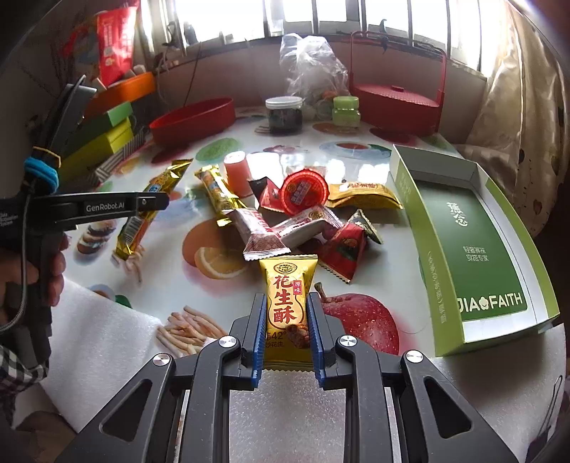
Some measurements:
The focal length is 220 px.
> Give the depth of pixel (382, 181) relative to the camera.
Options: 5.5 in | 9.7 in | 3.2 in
9.7 in
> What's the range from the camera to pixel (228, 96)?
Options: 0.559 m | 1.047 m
0.559 m
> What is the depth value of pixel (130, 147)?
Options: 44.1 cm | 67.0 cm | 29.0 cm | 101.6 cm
44.1 cm
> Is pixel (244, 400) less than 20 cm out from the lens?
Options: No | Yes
Yes
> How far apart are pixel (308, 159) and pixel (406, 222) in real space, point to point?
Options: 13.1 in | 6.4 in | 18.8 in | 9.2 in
6.4 in
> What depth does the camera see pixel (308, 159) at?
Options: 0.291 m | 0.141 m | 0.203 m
0.291 m
